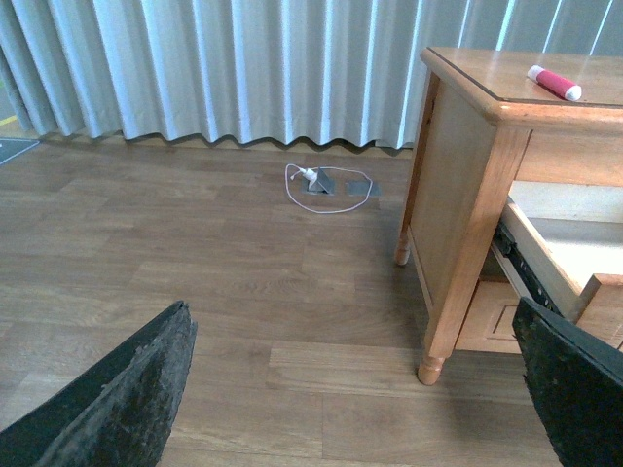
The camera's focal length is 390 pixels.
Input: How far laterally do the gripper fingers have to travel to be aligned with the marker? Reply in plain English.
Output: For the fingers to line up with the marker, the hand should shift 0.259 meters to the right.
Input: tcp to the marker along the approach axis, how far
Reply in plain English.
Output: Moving straight along its axis, the tool tip reaches the level of the marker after 0.364 meters.
